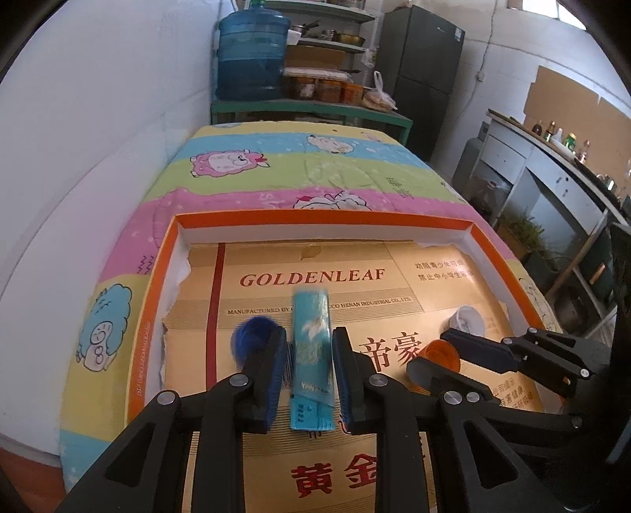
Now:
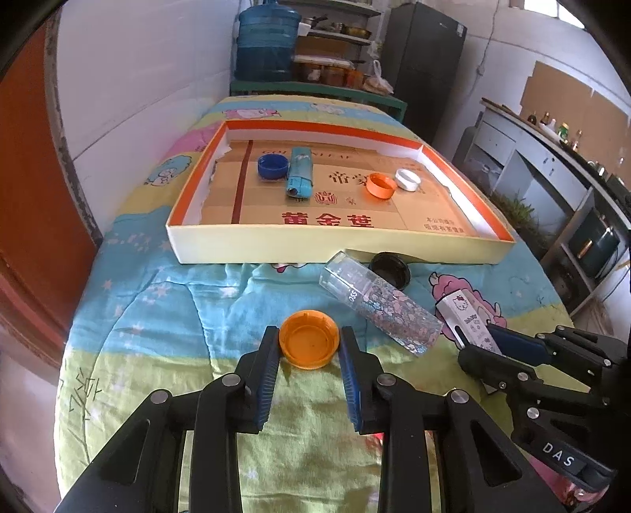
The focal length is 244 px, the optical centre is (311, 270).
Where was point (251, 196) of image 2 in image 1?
hidden
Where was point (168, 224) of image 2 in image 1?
out of view
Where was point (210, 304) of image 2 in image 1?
out of view
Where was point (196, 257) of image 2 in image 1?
out of view
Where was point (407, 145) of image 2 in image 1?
[454, 227]
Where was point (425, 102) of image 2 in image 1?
[424, 112]
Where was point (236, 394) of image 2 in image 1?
on the gripper
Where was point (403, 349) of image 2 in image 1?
out of view
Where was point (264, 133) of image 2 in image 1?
[243, 232]
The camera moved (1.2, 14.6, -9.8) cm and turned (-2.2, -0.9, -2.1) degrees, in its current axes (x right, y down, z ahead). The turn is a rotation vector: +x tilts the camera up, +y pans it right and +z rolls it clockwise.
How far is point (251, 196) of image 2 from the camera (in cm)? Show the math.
Match in image 1: hidden, so can't triangulate
Depth by eye ≈ 20.4 cm
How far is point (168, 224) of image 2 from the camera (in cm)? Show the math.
Match in image 1: out of view, so can't triangulate
Depth by eye ≈ 12.8 cm
